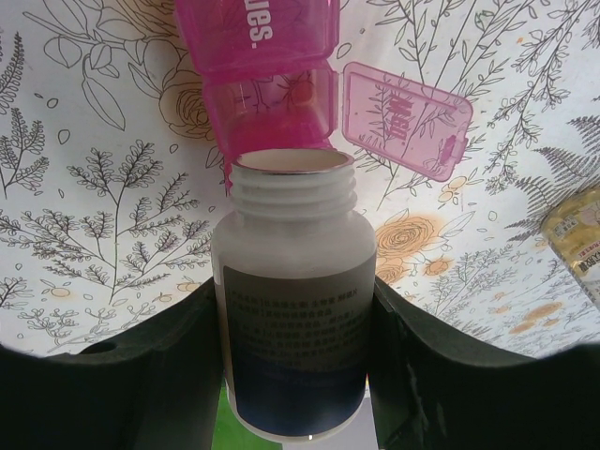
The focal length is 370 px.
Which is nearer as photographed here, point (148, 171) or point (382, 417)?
point (382, 417)

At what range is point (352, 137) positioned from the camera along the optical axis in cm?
12.0

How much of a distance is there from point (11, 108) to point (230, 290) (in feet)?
0.307

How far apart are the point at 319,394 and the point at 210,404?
0.108 ft

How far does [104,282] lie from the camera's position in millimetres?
198

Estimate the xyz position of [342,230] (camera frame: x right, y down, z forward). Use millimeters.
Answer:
(11, 0, 97)

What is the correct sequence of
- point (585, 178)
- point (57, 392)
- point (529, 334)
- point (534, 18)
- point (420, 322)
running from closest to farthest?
point (57, 392)
point (420, 322)
point (534, 18)
point (585, 178)
point (529, 334)

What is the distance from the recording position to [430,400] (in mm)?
68

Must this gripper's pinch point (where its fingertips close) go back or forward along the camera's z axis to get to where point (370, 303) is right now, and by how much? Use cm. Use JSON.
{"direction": "back", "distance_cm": 3.8}

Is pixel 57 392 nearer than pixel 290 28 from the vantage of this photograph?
Yes

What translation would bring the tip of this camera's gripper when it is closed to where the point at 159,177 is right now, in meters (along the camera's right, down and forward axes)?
(-0.056, -0.040, 0.001)

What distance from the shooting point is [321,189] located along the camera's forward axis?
0.299 ft

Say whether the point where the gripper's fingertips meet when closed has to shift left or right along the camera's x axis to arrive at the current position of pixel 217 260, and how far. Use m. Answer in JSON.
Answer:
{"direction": "left", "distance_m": 0.022}

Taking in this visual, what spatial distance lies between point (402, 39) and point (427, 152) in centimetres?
4.8

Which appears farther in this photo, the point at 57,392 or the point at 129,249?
the point at 129,249

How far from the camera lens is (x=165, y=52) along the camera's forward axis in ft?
0.371

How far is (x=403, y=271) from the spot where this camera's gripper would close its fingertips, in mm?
127

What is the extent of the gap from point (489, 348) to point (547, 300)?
1.161ft

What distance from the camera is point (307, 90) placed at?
0.430ft

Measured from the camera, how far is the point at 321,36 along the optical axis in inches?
3.81

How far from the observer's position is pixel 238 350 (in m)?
0.107

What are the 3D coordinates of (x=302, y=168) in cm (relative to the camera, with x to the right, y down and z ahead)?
(0.1, -1.6, 9.6)

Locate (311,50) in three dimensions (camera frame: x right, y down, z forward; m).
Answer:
(0.003, -0.048, 0.099)

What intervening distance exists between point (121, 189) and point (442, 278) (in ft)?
0.740

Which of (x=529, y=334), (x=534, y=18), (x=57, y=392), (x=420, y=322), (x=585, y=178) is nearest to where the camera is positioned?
(x=57, y=392)

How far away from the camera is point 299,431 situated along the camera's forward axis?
11.2 centimetres

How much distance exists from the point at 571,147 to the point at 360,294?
0.159 meters
